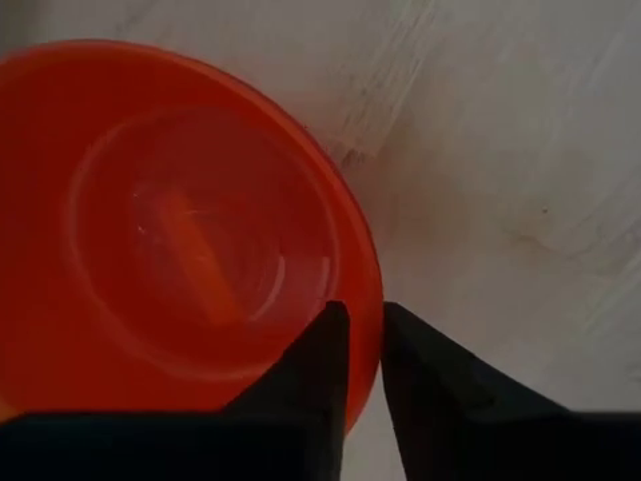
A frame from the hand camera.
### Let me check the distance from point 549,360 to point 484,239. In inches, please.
2

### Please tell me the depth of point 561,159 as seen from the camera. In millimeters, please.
128

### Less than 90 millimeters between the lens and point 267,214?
no

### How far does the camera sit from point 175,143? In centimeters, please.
13

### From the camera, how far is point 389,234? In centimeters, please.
14

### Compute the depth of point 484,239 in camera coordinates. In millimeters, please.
138

